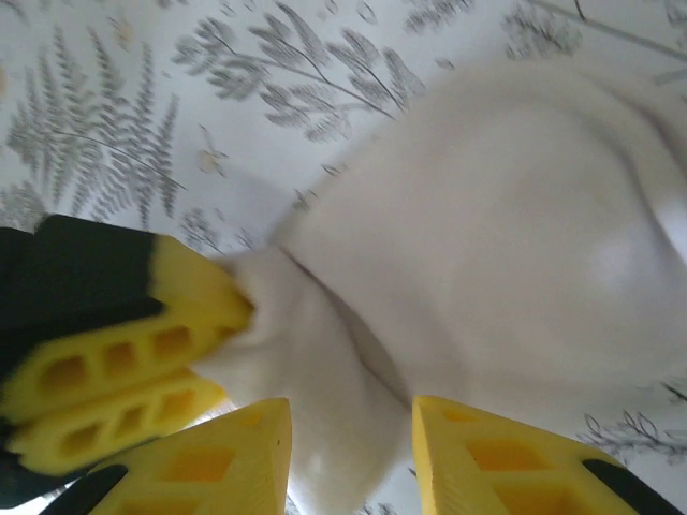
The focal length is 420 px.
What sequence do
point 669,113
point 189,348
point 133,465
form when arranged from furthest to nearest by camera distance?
point 189,348 → point 669,113 → point 133,465

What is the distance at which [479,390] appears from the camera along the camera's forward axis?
4.65 inches

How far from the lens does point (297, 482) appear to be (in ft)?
0.363

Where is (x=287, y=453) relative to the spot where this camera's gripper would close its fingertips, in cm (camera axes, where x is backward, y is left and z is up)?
(0.3, 1.4, -0.7)

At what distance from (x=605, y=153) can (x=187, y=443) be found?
10.6 cm

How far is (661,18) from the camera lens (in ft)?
0.285

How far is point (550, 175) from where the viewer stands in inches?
4.00

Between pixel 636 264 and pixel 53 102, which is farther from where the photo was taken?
pixel 53 102

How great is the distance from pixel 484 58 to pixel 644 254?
0.061 m

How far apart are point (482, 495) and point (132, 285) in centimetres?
8.6

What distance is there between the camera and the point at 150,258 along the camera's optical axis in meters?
0.115

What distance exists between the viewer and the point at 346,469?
11.3 centimetres

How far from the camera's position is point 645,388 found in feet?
0.319

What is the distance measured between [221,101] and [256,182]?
34 mm

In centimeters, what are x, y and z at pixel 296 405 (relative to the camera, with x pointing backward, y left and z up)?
(-11.3, 1.3, -4.0)

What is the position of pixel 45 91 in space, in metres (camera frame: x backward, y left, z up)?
(-0.219, 0.159, 0.087)

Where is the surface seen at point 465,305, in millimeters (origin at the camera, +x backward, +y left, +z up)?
(-117, -33, -13)

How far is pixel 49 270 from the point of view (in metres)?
0.099

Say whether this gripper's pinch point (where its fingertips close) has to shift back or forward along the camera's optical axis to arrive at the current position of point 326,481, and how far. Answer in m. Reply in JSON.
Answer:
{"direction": "forward", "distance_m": 0.018}

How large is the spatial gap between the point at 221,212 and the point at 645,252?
0.135 m

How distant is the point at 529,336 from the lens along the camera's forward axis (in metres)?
0.109

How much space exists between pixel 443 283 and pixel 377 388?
0.038 m

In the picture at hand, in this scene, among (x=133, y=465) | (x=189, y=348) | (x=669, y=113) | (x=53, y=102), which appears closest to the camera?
(x=133, y=465)

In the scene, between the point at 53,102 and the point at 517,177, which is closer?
the point at 517,177

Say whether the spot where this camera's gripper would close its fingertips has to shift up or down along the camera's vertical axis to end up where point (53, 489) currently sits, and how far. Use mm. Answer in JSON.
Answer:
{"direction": "down", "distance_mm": 22}

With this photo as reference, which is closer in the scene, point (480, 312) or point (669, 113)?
point (669, 113)

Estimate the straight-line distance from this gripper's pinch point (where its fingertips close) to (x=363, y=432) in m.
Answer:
0.028
